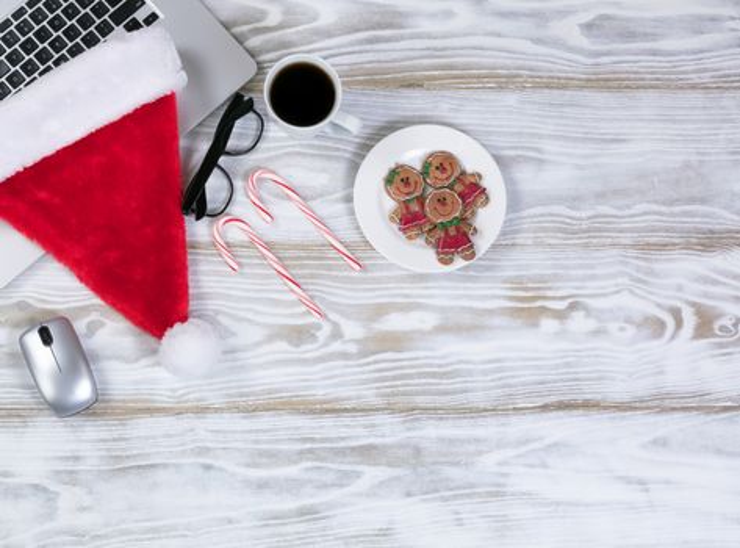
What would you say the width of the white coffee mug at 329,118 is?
7.9 cm
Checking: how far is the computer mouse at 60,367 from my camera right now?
About 120.2 cm from the camera.
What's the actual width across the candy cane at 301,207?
I'd put it at 4.0 cm.
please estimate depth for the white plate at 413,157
Around 125.0 cm.
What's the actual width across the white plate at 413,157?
My estimate is 15.6 cm.
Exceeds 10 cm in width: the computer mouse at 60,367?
no
